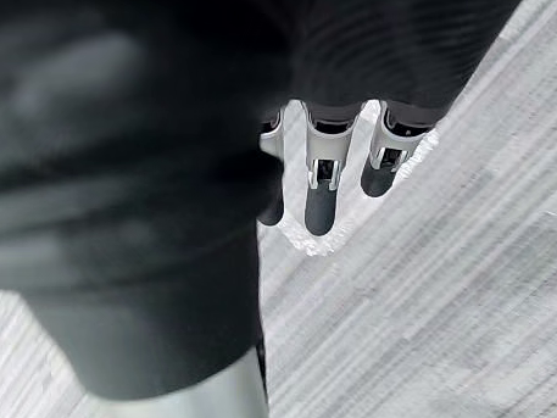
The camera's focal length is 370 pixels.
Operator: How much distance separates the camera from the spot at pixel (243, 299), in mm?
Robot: 68 mm.
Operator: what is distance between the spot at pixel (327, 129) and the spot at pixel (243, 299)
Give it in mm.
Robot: 82 mm.
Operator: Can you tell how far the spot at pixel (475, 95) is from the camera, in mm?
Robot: 604 mm.
